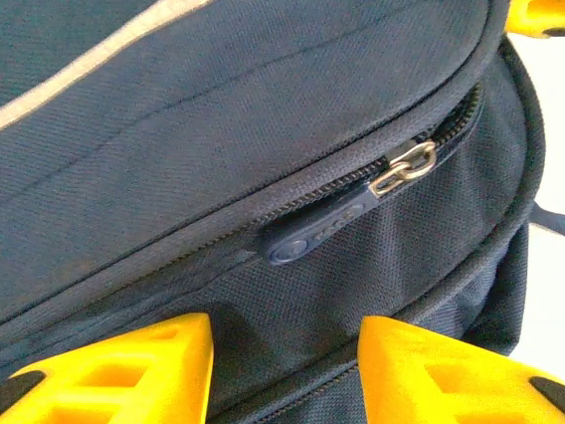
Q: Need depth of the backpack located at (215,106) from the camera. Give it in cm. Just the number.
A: 8.5
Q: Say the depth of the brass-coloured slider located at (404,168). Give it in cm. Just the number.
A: 8.6
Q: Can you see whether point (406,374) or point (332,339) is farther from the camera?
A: point (332,339)
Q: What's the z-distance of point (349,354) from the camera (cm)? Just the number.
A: 9.8
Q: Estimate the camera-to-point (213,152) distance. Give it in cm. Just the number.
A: 8.2
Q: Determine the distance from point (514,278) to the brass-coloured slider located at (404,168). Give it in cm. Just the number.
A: 6.7
